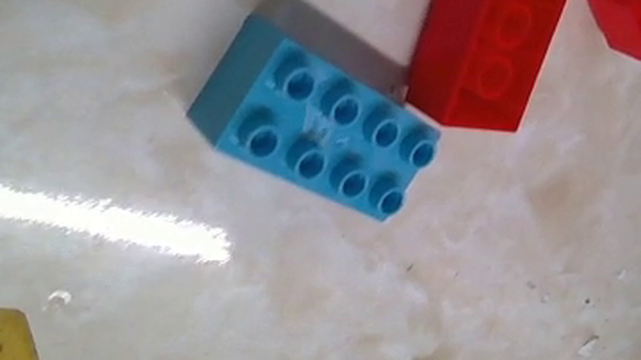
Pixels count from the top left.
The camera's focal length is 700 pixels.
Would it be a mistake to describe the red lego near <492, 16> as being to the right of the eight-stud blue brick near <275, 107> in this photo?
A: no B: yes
A
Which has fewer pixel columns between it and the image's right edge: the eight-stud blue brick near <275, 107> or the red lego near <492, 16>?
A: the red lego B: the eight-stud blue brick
A
